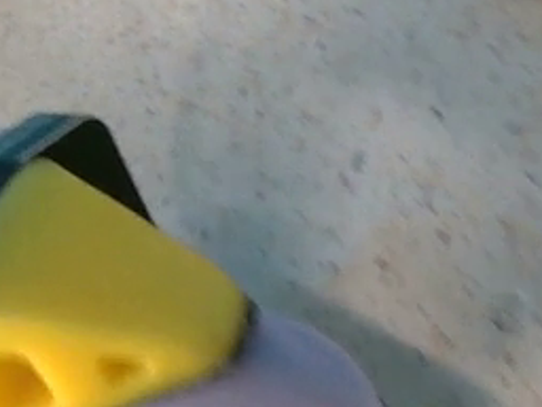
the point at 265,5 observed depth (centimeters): 26.7
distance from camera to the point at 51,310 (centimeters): 10.1
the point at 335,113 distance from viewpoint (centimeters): 22.7
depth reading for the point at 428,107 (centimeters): 19.9
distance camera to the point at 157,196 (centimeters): 29.6
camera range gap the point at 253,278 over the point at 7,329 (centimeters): 14.1
